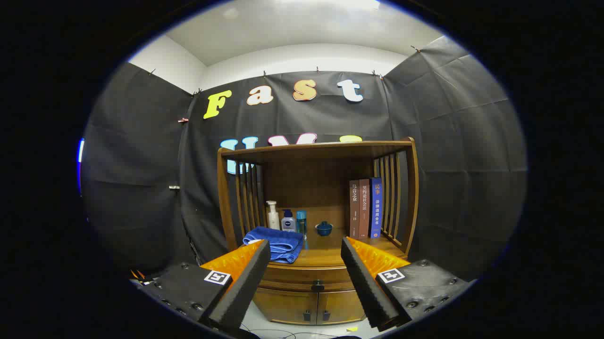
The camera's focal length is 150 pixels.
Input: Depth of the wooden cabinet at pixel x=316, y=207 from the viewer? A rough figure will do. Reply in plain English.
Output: The wooden cabinet at pixel x=316, y=207 sits 0.73 m from the camera.
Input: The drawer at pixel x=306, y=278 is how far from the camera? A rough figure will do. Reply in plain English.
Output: The z-distance from the camera to the drawer at pixel x=306, y=278 is 0.35 m.
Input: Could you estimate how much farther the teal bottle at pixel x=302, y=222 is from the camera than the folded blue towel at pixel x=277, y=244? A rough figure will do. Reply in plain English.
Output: The additional distance from the camera to the teal bottle at pixel x=302, y=222, beyond the folded blue towel at pixel x=277, y=244, is 0.16 m.
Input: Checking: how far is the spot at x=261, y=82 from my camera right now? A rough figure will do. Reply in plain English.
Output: The distance between the camera and the spot at x=261, y=82 comes out to 1.11 m.
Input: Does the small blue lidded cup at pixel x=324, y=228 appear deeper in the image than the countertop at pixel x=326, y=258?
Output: Yes.
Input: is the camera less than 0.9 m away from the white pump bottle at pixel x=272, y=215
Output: Yes.
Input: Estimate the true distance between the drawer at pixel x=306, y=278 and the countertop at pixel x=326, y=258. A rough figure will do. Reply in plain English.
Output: A straight line from the drawer at pixel x=306, y=278 to the countertop at pixel x=326, y=258 would be 0.10 m long.
